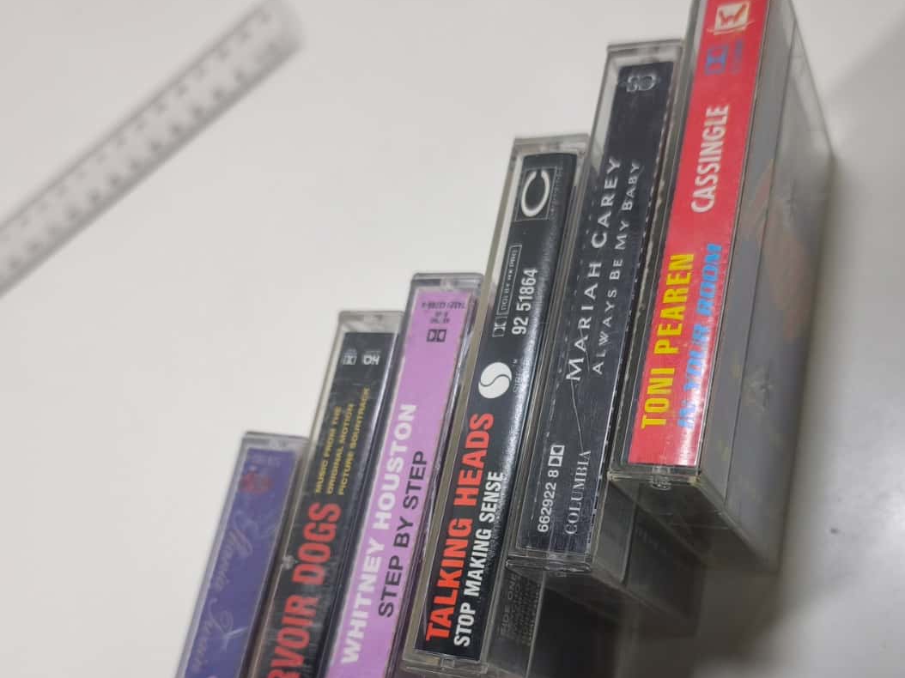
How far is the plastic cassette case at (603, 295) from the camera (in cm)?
21.5
